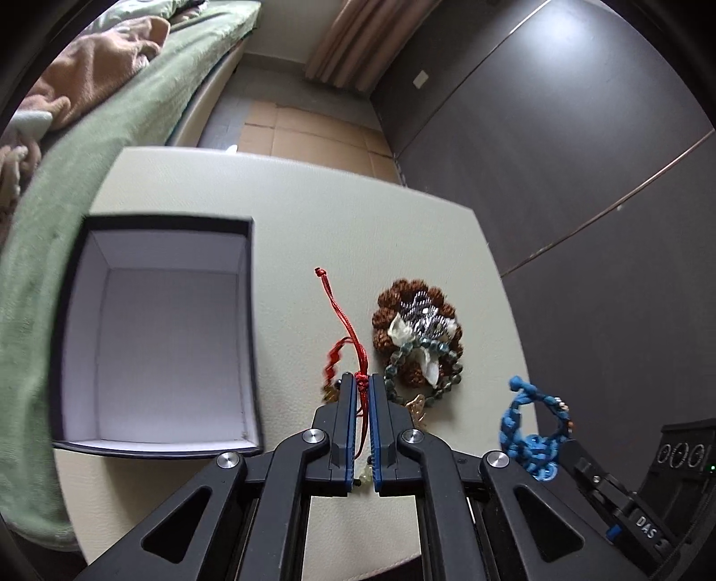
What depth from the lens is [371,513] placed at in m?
0.151

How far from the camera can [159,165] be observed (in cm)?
16.8

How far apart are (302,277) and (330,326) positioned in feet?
0.136

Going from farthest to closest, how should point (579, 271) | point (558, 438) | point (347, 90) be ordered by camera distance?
point (347, 90), point (579, 271), point (558, 438)

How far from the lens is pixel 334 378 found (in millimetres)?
183

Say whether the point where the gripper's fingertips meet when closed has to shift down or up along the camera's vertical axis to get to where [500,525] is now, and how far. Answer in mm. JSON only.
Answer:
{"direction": "down", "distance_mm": 20}

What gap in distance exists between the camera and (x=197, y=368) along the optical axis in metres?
0.140

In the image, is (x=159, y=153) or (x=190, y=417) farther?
(x=159, y=153)

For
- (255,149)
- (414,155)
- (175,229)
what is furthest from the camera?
(414,155)

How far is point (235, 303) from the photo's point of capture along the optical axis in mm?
165

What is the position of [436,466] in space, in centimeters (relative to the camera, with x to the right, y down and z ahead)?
(2.2, 4.4, 6.7)

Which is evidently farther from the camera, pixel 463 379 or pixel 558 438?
pixel 463 379

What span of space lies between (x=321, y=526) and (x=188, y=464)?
0.090 metres

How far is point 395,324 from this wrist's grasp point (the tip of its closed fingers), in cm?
7.8

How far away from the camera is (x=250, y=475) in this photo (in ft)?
0.221

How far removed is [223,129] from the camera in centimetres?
76.6

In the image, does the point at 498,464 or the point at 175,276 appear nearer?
the point at 498,464

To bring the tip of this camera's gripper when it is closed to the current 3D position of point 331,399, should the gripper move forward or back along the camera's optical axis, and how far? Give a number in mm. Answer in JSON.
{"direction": "forward", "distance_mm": 45}

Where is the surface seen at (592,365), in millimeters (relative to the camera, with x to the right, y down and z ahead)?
(514, 122, 438)

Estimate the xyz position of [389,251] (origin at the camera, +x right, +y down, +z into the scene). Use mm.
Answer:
(28, -54, 249)

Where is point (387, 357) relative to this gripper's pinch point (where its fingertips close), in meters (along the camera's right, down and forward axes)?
(0.020, 0.000, 0.071)

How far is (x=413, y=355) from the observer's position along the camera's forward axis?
195 mm

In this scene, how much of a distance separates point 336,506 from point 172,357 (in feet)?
0.452

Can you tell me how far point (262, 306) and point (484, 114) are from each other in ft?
3.097

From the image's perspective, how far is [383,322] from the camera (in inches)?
7.86

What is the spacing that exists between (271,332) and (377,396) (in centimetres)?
9.3

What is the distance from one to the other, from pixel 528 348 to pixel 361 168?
88.6 centimetres
